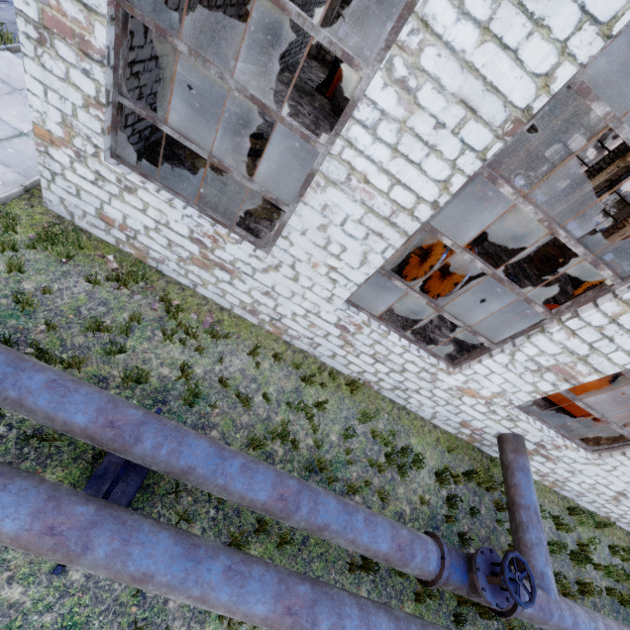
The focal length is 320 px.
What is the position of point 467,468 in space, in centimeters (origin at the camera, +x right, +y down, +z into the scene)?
(379, 382, 788)

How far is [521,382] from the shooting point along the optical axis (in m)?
6.27

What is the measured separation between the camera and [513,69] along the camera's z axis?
3.13 meters

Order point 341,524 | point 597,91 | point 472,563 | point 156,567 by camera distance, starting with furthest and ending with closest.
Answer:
point 597,91 → point 472,563 → point 341,524 → point 156,567

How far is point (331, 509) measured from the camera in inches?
173

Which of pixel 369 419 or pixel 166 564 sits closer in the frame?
pixel 166 564

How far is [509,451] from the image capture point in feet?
24.0

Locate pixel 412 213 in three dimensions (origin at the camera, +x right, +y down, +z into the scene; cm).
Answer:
(135, -141, 439)

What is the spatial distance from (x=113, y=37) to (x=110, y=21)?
0.18 metres

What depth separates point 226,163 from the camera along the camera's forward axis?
4745 mm

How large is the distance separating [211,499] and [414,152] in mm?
5670

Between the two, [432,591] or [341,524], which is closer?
[341,524]

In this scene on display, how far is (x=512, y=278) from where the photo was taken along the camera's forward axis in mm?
9168

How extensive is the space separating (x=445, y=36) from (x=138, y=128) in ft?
21.2

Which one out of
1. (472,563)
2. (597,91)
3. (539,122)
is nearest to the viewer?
(472,563)

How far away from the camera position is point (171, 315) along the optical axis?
19.5 feet

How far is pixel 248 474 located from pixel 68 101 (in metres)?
5.68

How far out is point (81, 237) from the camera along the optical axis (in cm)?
565

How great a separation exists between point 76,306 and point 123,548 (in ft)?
12.9

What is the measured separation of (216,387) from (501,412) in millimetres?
6208

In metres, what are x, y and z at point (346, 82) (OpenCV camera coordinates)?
(1.40, -10.46, 14.30)

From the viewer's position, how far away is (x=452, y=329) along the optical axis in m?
10.2
